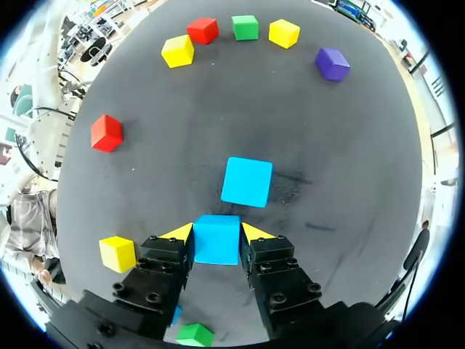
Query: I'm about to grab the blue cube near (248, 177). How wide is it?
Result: about 3.0 cm
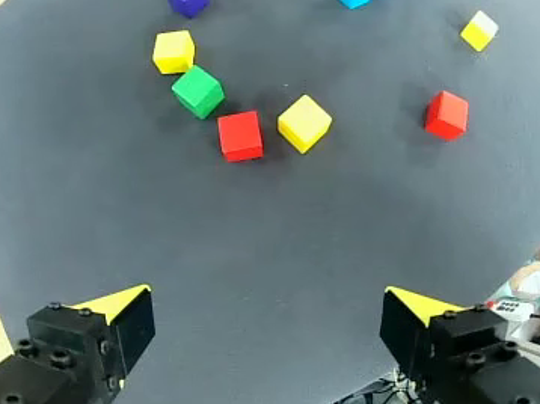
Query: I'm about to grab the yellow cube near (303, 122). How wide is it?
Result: about 3.6 cm
